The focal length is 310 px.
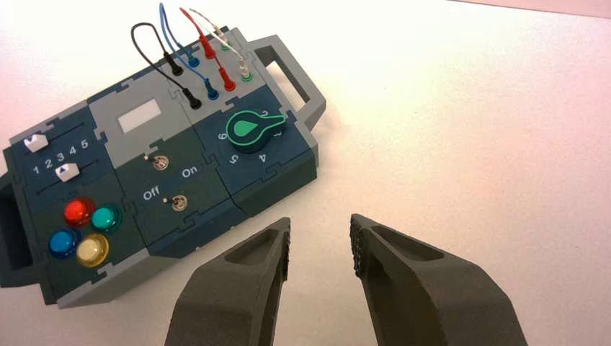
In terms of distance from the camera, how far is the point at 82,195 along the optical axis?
33.2 centimetres

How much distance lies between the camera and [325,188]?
0.403 meters

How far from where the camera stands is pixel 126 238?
31.4cm

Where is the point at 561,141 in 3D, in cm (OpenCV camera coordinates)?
(34.1, -4.0, 40.2)

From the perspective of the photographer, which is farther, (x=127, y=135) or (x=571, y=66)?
(x=571, y=66)

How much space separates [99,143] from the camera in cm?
35.2

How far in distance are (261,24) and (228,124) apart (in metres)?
0.260

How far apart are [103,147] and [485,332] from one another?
39.7cm

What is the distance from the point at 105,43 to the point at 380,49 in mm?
452

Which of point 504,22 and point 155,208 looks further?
point 504,22

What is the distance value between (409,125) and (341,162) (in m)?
0.109

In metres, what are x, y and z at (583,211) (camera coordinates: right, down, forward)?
(0.342, 0.049, 0.371)

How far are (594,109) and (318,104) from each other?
1.254ft

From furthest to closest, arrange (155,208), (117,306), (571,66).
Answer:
(571,66), (117,306), (155,208)

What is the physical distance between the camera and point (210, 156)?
33.6 cm

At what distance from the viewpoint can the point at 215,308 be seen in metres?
0.069

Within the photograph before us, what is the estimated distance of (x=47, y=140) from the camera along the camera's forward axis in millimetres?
358

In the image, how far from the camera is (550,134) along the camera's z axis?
1.331 ft

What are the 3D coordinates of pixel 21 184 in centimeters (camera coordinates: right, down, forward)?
(-31.9, 1.4, 34.2)

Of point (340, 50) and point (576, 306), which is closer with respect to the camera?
point (576, 306)

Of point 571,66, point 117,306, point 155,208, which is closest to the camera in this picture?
point 155,208

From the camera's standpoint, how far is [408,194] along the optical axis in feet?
1.289

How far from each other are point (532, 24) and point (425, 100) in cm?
21.7
